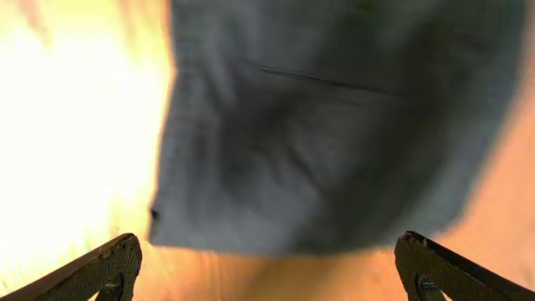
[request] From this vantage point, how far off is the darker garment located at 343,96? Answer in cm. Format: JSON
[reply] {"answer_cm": 24.2}
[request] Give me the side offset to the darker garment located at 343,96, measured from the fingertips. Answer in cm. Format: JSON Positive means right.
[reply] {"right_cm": 6.6}
